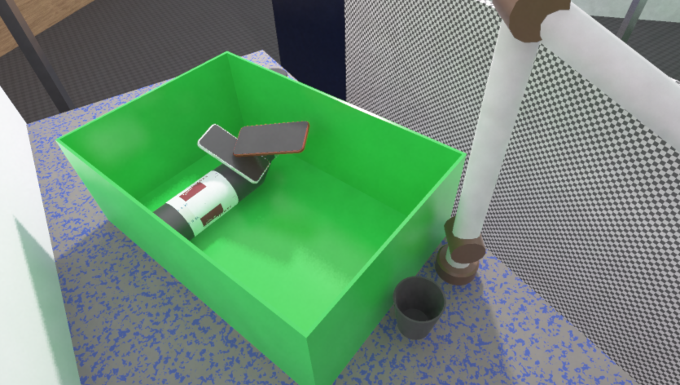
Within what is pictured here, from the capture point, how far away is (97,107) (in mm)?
1201

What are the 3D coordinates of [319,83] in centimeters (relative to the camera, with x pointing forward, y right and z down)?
(243.9, -11.9, -64.0)

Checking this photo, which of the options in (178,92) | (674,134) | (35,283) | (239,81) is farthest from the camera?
(239,81)

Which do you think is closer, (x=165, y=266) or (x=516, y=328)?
(x=516, y=328)

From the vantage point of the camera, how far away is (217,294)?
63.7 cm

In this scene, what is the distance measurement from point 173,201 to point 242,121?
0.35 metres

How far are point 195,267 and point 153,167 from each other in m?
0.40

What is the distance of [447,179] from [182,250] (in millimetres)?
421

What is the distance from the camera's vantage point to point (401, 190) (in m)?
0.84

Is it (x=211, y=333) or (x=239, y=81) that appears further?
(x=239, y=81)

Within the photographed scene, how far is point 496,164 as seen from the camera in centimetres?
56.9

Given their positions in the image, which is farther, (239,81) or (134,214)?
(239,81)

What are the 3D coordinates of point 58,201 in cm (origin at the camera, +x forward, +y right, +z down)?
(94.2, -63.7, 2.1)

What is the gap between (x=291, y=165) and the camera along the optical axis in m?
1.00

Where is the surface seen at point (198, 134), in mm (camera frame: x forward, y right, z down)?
(988, -337, -139)

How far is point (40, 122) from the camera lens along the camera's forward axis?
1155 millimetres

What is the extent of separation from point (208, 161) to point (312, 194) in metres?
0.28

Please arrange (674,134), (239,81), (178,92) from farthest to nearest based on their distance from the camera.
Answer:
(239,81) > (178,92) > (674,134)

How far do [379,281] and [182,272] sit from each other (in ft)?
1.14

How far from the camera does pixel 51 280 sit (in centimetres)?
75.9

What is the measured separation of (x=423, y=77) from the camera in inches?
51.18

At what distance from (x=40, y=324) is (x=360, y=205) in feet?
1.94

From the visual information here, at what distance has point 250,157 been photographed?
884 mm
